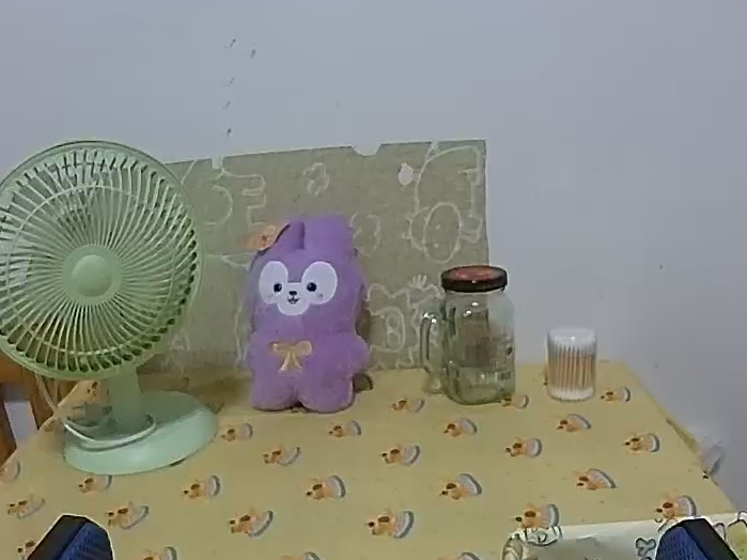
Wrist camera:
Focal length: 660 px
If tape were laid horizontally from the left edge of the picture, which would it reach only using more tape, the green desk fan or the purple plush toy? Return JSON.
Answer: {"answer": "the purple plush toy"}
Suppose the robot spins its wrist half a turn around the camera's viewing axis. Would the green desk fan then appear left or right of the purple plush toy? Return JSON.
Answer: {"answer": "right"}
